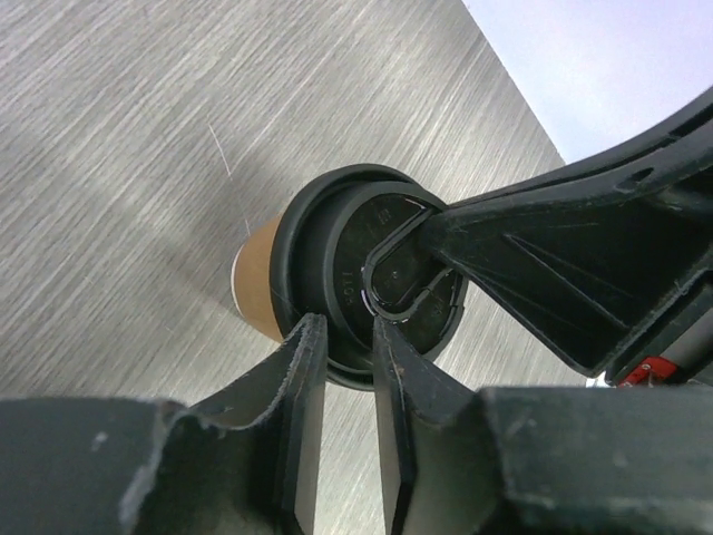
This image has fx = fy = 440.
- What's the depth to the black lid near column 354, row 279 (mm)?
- About 151 mm.
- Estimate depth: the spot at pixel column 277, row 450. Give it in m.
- It's 0.068 m away.
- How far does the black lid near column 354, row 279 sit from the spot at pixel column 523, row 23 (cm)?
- My estimate is 31.7 cm.
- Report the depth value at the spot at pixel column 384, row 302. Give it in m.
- About 0.160 m from the camera.
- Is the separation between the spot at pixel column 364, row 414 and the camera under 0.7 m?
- Yes
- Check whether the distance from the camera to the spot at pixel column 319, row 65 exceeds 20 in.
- No
